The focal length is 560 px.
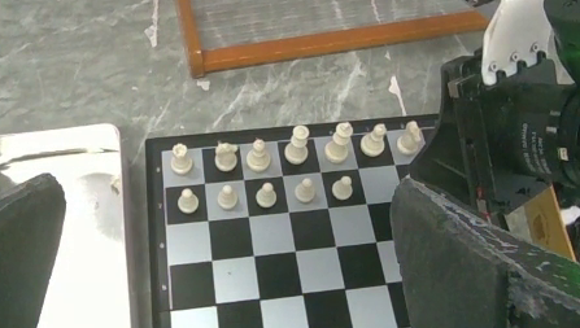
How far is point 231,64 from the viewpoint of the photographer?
499mm

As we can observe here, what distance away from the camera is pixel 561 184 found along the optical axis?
34.7 cm

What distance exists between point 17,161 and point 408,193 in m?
0.402

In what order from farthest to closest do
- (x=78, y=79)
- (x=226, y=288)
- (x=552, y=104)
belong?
(x=78, y=79) → (x=226, y=288) → (x=552, y=104)

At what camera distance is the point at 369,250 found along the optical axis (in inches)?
17.26

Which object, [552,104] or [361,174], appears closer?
[552,104]

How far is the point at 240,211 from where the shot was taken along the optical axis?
1.444ft

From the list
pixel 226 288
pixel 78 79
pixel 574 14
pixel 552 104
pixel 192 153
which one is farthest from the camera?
pixel 78 79

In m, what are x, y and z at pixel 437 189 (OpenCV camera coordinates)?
(0.106, 0.018, 0.415)

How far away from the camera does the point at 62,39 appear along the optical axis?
0.515 metres

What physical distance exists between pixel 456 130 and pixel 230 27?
26.1cm

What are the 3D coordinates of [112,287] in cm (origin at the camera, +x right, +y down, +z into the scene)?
(-13.3, 9.2, 41.7)

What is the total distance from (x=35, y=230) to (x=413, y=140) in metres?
0.381

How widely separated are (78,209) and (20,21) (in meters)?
0.214

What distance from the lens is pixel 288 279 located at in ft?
1.381

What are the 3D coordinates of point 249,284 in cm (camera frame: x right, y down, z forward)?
(-3.0, 8.8, 41.7)

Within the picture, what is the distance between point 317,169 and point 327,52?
13.2 centimetres

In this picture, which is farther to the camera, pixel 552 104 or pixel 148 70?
pixel 148 70

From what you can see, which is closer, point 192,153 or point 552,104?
point 552,104

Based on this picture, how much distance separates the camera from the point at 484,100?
13.03 inches

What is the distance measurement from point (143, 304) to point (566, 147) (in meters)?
0.295

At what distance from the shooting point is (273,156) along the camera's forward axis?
465 mm

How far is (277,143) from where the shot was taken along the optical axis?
472 mm
